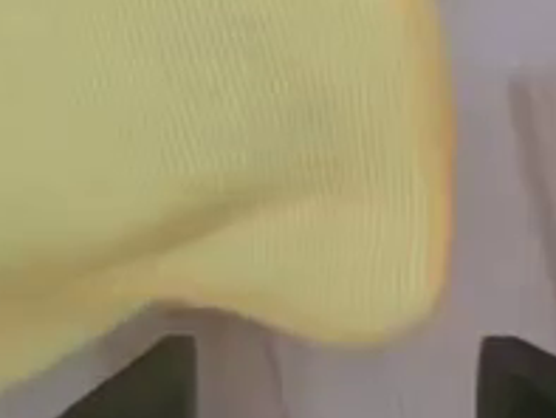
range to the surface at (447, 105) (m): 0.236
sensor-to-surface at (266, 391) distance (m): 0.235
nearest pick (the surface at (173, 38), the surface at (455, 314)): surface at (173, 38)
